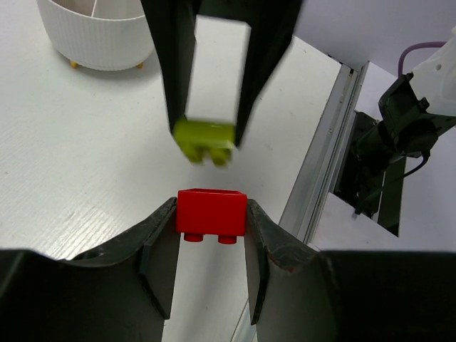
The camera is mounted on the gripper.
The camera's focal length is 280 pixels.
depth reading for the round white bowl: 326 mm
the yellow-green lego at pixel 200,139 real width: 32 mm
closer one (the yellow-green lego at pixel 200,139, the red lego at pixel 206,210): the red lego
